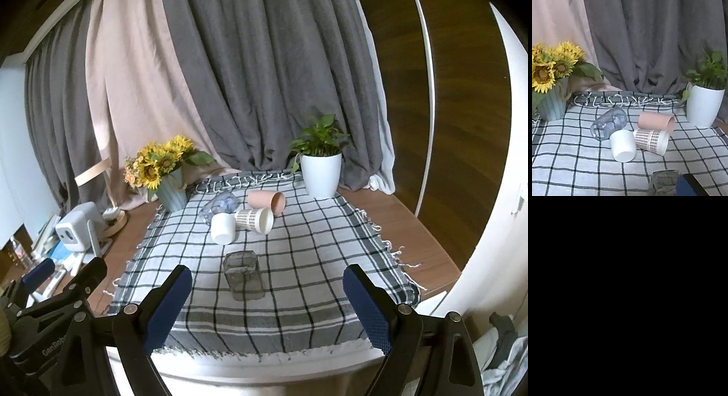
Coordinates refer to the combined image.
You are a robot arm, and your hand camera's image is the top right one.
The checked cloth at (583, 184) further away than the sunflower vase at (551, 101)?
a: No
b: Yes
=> a: No
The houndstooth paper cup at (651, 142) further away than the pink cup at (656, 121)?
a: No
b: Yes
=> a: No
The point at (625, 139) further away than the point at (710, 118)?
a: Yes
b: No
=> b: No
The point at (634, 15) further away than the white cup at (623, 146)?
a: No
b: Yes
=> b: Yes
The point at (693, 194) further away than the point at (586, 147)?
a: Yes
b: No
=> b: No
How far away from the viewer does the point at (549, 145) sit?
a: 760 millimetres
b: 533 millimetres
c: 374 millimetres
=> b: 533 millimetres
